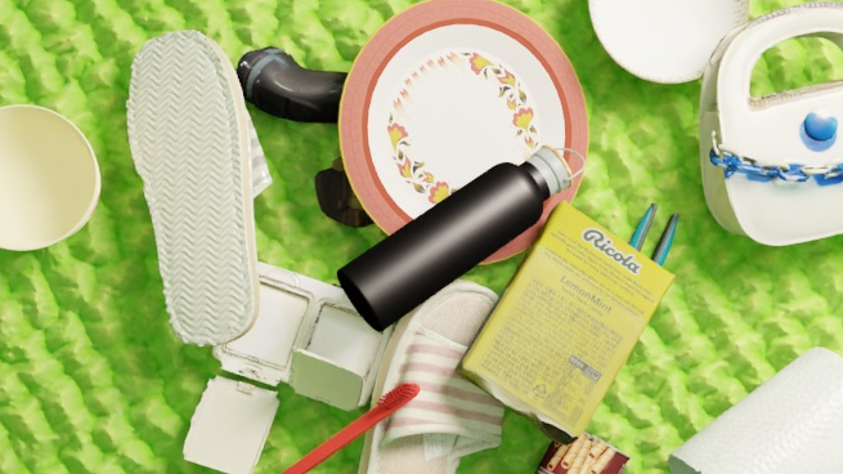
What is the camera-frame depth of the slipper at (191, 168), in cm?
99.5
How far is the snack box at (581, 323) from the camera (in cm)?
100.2
